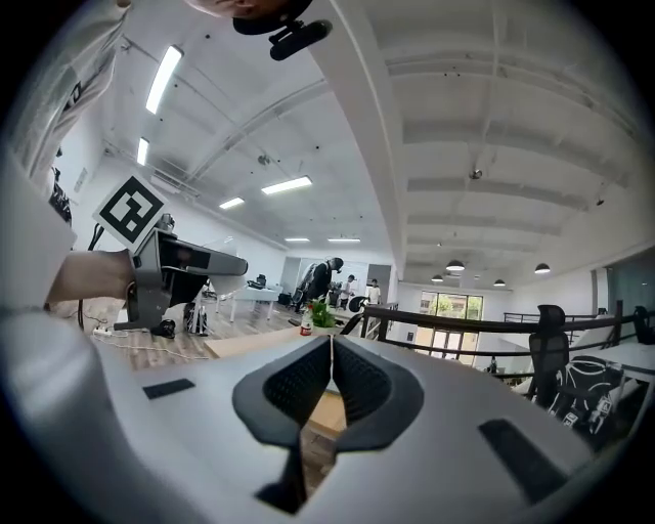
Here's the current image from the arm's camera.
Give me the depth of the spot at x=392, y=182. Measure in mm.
Somewhere near 1358mm.
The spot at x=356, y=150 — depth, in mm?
About 2749mm.
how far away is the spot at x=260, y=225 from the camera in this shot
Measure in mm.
It's about 6431mm away.
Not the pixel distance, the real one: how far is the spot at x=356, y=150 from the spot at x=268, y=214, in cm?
Around 479.3cm, point to point.
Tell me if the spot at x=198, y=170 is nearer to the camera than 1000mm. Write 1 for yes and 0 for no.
0
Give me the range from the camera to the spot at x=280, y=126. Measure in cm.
Maybe 230.5cm.
